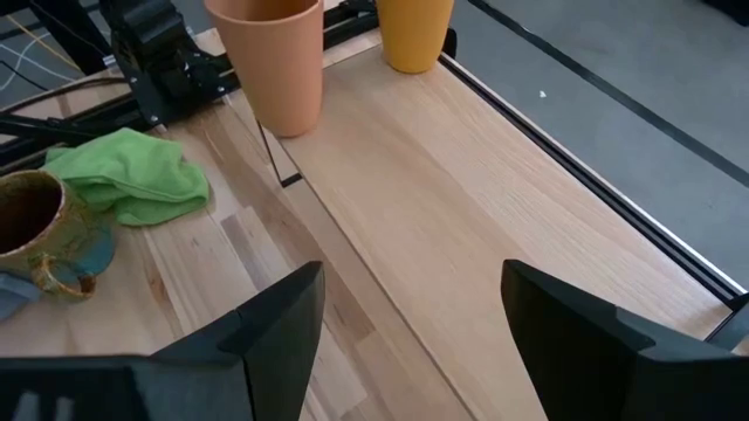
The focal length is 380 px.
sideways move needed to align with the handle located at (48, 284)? 335 mm left
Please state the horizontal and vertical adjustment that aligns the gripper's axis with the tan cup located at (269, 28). 90 mm left and 82 mm up
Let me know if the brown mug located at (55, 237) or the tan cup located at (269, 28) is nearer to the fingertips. The tan cup
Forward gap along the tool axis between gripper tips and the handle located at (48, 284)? 221 mm
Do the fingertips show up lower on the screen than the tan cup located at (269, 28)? Yes
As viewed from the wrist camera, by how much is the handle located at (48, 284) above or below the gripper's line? 140 mm down
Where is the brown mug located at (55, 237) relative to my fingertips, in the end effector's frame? 338 mm left, 102 mm down and 247 mm forward
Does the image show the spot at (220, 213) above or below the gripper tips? Above
